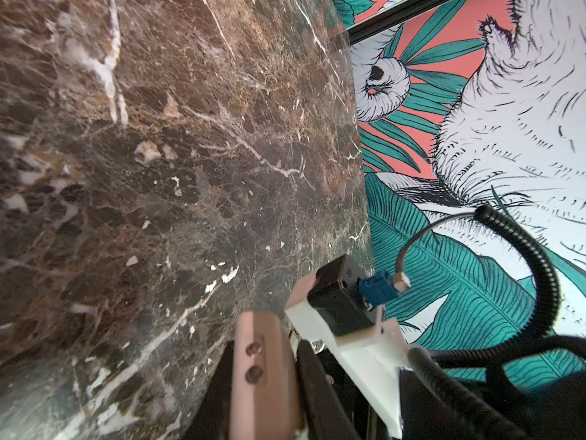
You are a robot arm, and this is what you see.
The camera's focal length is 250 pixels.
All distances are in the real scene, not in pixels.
spatial distance the point at (146, 344) to the point at (180, 22) = 0.200 m
spatial distance the point at (66, 101) to the point at (507, 142) = 0.782 m
spatial distance the point at (18, 256) to the point at (249, 130) = 0.184 m
the point at (507, 142) camera range = 0.607 m
distance camera to the point at (249, 130) = 0.230 m
the point at (66, 101) z distance from camera = 0.103 m
